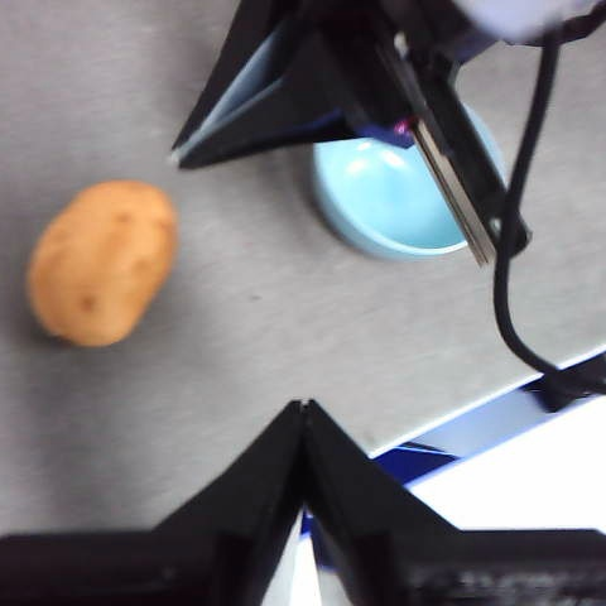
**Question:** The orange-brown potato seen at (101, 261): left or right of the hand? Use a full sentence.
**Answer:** In the photo, the orange-brown potato seen at (101, 261) is found to the left of the gripper.

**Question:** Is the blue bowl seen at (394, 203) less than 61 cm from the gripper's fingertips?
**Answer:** Yes.

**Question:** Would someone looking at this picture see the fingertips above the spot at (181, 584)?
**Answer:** Yes.

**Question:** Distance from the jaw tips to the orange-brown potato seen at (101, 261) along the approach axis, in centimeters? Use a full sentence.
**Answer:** Depth-wise, along the approach, the orange-brown potato seen at (101, 261) lies in front of the fingers by 16.0 cm.

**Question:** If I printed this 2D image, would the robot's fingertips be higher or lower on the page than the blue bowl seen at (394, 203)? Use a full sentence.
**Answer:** The robot's fingertips are lower in the 2D image.

